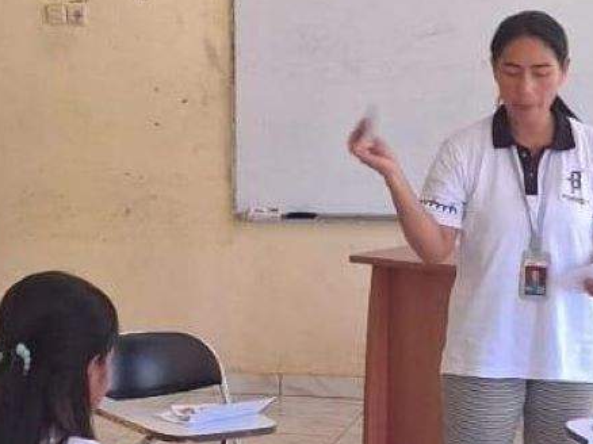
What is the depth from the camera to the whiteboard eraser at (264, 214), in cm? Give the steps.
Opposite edges: (239, 215), (283, 215)
True size across the view ≈ 19.6 cm
Size in pixels = 283 - 239 = 44 px
Focal length ≈ 1620 px
Distance from the camera = focal length * true size / size in pixels = 1620 * 19.6 / 44 = 721.6 cm
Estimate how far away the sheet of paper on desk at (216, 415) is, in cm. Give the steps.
Opposite edges: (158, 415), (268, 407)
True size across the view ≈ 24.3 cm
Size in pixels = sqrt((268 - 158)^2 + (415 - 407)^2) = 110 px
Distance from the camera = focal length * true size / size in pixels = 1620 * 24.3 / 110 = 357.9 cm
